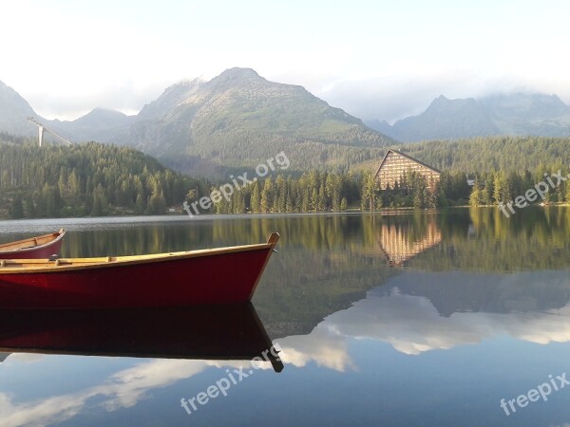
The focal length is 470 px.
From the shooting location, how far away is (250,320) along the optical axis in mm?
15178

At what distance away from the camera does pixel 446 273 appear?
2326 cm

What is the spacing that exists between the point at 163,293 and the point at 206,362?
544cm

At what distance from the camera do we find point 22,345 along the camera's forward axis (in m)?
13.1

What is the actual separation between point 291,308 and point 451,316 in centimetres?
534

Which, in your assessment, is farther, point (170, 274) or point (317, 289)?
point (317, 289)

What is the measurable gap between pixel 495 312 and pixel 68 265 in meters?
14.2

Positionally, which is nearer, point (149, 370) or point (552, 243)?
point (149, 370)

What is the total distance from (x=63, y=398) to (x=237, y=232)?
4702cm

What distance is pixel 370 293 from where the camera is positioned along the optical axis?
19.5 metres

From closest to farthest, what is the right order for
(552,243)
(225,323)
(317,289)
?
(225,323), (317,289), (552,243)

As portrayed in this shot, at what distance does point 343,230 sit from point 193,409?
48744 mm

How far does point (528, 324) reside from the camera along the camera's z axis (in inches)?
563

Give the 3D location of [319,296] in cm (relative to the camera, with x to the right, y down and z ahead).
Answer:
(138, 335, 1918)

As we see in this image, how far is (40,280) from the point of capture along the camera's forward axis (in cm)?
1566

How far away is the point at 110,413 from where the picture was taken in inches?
350

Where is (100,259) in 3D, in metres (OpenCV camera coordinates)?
(-7.12, 1.78, 17.85)

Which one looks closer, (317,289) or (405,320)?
(405,320)

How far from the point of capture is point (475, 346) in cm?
1227

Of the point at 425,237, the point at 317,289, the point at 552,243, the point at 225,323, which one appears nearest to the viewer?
the point at 225,323

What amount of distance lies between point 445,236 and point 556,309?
27642 mm

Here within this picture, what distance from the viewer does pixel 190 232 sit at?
196ft

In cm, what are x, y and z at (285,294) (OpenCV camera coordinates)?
(0, 337, 1961)
